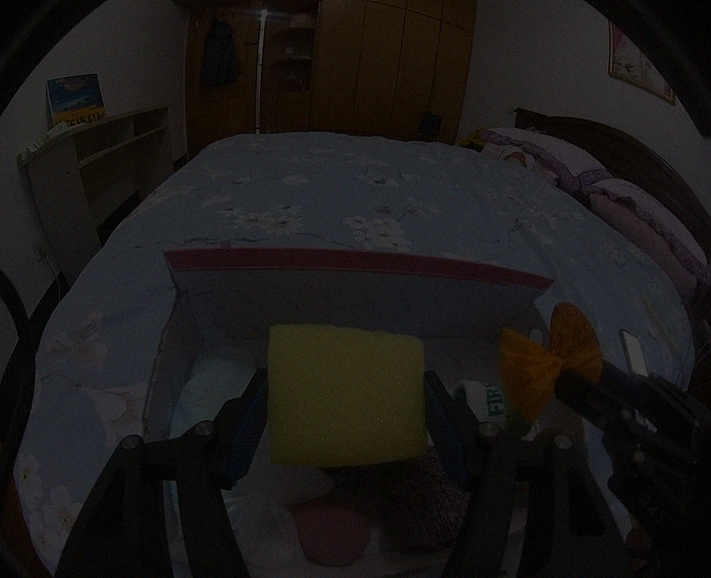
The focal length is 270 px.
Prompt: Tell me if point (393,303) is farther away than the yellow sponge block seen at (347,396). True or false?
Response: true

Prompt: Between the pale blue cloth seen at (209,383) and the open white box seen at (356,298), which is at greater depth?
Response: the open white box

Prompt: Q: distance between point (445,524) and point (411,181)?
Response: 65.2 cm

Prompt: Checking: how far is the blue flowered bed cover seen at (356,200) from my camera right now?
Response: 44.1 cm

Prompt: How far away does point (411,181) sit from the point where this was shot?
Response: 59.5 cm

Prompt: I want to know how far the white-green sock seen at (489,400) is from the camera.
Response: 15.6 cm

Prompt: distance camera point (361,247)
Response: 32.5 cm

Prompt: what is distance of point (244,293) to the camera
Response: 16.7 cm

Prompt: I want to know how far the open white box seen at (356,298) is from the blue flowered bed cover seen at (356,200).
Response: 31.2 cm

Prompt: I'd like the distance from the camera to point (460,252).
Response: 35.0 cm

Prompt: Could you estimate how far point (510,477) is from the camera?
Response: 5.1 cm

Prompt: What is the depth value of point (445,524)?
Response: 9.7 cm

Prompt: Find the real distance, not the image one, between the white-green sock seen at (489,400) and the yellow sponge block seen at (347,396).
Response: 11.6 cm

